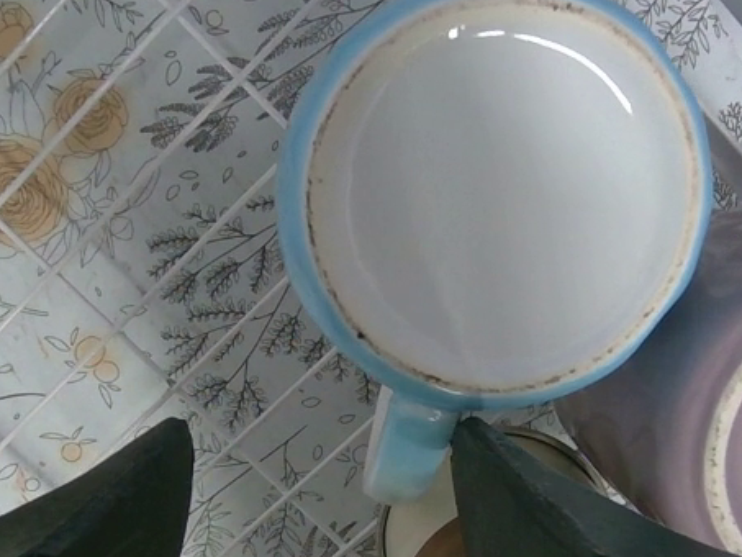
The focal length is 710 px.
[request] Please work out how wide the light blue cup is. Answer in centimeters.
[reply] I'd estimate 8.3 cm.
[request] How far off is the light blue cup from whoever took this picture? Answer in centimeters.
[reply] About 13.6 cm.
